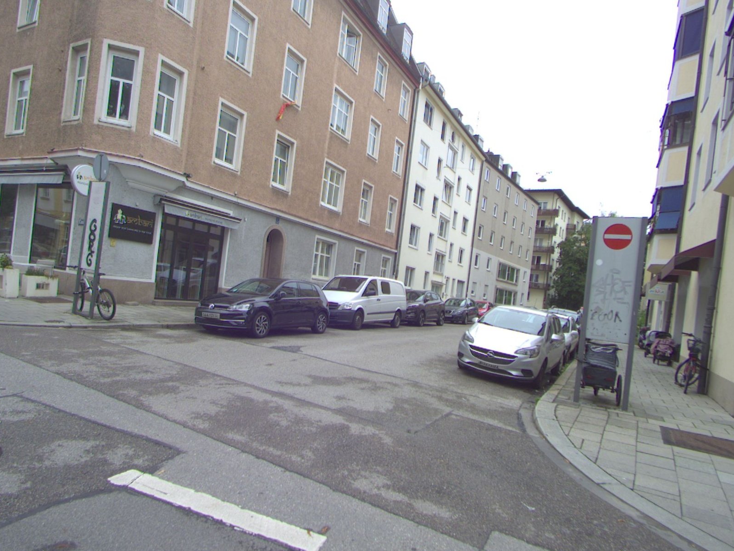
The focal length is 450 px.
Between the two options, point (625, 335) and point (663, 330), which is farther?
point (663, 330)

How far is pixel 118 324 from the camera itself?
952cm

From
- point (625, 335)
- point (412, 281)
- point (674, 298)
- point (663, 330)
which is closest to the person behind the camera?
point (625, 335)

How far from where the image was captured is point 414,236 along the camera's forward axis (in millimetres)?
31606

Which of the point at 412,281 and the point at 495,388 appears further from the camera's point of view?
the point at 412,281

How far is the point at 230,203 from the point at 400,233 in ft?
48.9

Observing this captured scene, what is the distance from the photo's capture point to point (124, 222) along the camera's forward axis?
12335mm

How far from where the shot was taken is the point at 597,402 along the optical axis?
7.55m

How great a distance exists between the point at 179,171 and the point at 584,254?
215 ft

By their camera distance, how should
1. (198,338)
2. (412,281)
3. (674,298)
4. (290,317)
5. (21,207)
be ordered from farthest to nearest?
(412,281) > (674,298) > (21,207) > (290,317) > (198,338)

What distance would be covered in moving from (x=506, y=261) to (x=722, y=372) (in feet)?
146

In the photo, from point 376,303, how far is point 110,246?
864 centimetres

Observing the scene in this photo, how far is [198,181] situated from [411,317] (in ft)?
33.7

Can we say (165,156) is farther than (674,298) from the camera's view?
No

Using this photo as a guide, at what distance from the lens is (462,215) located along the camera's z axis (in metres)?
40.2

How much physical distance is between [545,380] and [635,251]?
3.51 m

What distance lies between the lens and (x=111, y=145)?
11922 mm

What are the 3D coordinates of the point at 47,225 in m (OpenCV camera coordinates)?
(-10.09, -1.51, 13.83)

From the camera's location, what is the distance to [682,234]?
17.0 m

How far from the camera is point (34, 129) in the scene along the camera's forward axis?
1372 cm

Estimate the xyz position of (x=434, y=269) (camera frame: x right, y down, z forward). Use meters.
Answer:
(5.22, -0.41, 35.59)

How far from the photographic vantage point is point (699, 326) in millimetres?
12216

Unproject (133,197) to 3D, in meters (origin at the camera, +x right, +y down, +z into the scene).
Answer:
(-6.62, -2.13, 12.59)
